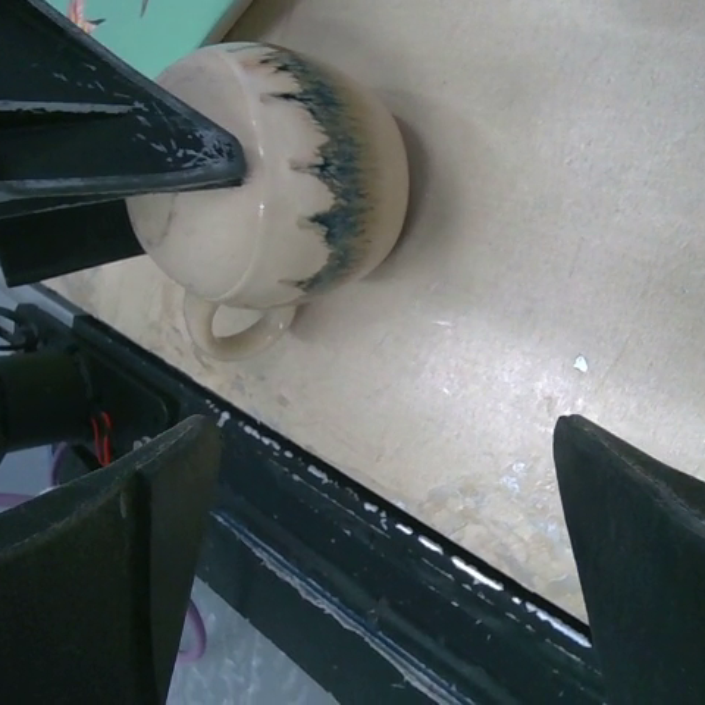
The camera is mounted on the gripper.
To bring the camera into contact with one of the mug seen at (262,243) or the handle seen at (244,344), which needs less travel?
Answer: The mug.
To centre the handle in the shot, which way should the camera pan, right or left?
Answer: Left.
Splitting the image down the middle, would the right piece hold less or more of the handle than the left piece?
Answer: Less.
